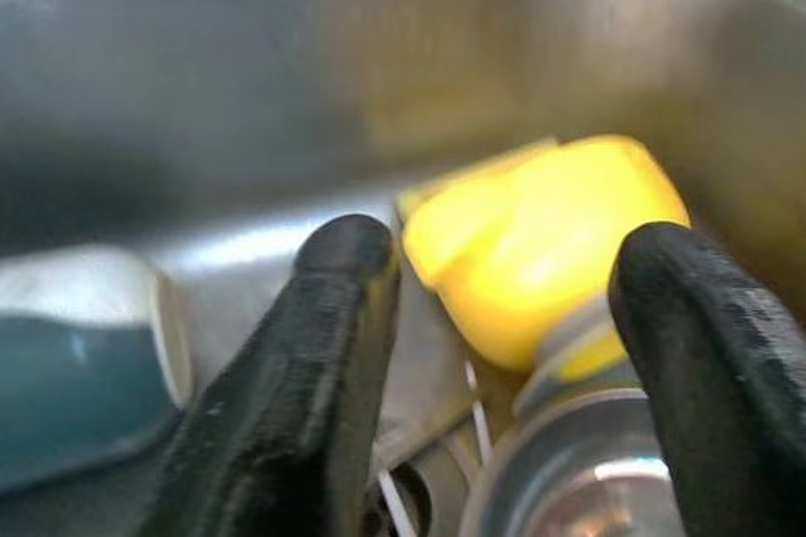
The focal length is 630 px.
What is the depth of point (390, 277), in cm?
9.3
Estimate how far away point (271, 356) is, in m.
0.06
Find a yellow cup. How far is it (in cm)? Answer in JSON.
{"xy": [536, 229], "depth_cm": 21.5}
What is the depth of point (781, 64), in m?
0.25
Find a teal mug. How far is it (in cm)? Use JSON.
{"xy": [50, 364], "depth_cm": 20.1}
